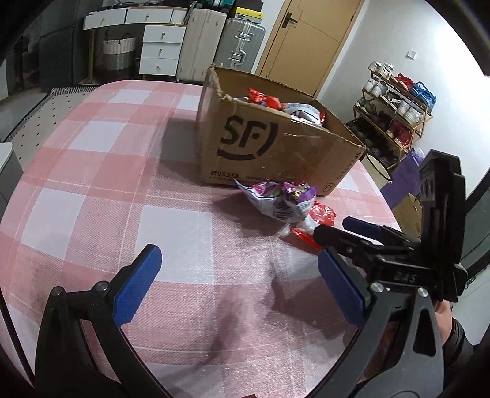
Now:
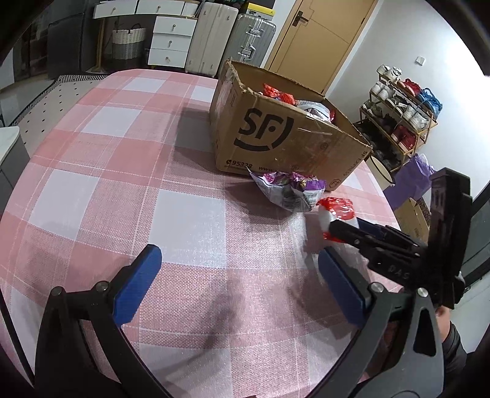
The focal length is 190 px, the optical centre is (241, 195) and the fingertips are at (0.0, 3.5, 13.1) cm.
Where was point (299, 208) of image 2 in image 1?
[292, 218]
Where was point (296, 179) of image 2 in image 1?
[288, 190]
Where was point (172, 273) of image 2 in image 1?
[158, 291]
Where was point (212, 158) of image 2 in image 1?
[197, 169]
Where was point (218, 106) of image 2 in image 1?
[201, 114]
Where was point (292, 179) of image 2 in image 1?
[284, 190]
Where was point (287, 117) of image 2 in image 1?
[270, 123]
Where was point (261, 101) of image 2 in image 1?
[242, 107]
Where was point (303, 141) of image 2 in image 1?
[291, 146]
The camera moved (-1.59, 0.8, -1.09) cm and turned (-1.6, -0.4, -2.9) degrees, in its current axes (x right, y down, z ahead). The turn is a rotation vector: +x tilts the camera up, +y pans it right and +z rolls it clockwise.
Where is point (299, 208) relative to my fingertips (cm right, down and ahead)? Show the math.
Match in image 1: (292, 218)
Lens distortion: small
Without the rotation = (292, 218) rotated by (1.6, 0.4, 2.9) degrees = (292, 215)
Parallax in x = 292 − 299 = -7 px, too small to triangulate
Estimated depth ≈ 23.6 cm
Right of the camera ≈ 7.4 cm
Down from the camera ≈ 1.7 cm
From the fingertips = (right, down, depth) − fingertips = (7.4, 1.7, 23.6) − (0.0, 3.5, 13.1) = (7.4, -1.8, 10.5) cm
Is that point where the fingertips would close? no
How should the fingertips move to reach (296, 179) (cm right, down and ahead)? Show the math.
Match in image 1: (288, 190)
Lens distortion: too large to triangulate
Estimated depth ≈ 22.4 cm
Right of the camera ≈ 6.7 cm
Down from the camera ≈ -1.9 cm
From the fingertips = (right, down, depth) − fingertips = (6.7, -1.9, 22.4) − (0.0, 3.5, 13.1) = (6.7, -5.4, 9.3) cm
Is that point where the fingertips would close? no
